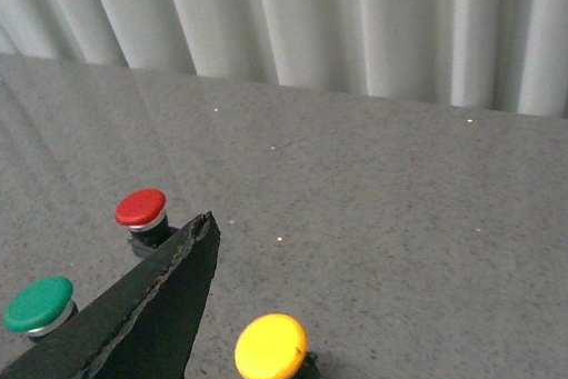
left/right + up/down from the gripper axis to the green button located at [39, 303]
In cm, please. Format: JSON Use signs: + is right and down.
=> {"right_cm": -20, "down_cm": 17}
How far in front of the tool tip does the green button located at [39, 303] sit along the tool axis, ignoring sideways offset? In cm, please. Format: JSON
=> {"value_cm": 11}
